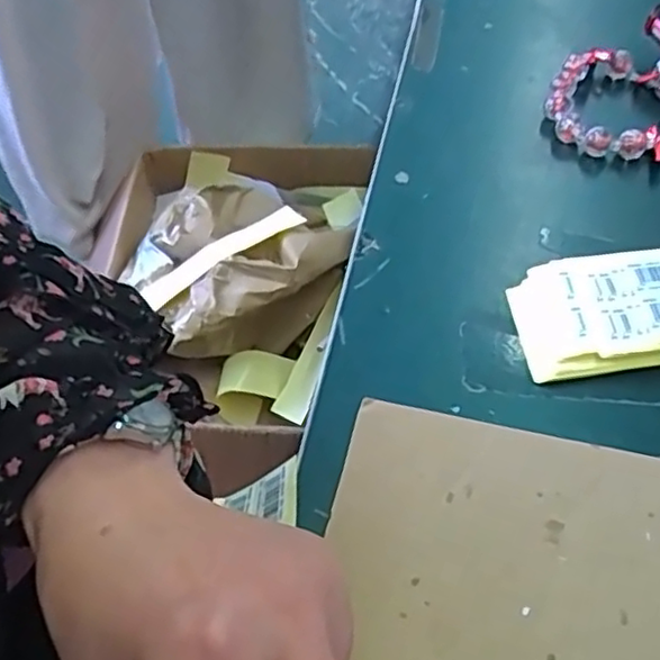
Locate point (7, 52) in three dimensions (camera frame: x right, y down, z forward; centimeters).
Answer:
(-39.7, -34.1, 93.9)

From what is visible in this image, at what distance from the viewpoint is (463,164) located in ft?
1.358

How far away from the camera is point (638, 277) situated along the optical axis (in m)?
0.345

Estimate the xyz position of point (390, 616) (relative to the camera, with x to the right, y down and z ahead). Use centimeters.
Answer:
(2.4, 11.2, 27.2)

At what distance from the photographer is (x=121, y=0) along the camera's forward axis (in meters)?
0.956

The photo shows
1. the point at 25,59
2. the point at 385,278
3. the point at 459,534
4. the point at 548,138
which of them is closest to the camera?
the point at 459,534

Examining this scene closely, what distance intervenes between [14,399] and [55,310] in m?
0.060

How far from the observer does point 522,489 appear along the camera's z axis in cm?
29.9

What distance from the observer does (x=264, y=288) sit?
81.4cm

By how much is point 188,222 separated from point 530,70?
0.558 m

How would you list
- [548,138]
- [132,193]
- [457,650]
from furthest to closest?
[132,193] > [548,138] > [457,650]

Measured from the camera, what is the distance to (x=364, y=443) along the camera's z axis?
31.2cm

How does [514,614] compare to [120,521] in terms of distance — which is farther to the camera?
[514,614]

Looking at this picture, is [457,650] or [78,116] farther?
[78,116]

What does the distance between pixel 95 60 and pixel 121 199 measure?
197mm

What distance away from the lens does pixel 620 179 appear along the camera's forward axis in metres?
0.411

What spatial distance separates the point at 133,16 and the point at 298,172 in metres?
0.299

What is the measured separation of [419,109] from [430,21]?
8.6 cm

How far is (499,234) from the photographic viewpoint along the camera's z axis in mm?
382

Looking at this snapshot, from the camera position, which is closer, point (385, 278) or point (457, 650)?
point (457, 650)

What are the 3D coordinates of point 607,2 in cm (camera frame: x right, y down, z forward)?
(18.4, -21.5, 48.1)

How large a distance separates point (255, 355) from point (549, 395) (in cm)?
58.8

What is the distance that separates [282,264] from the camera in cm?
83.5
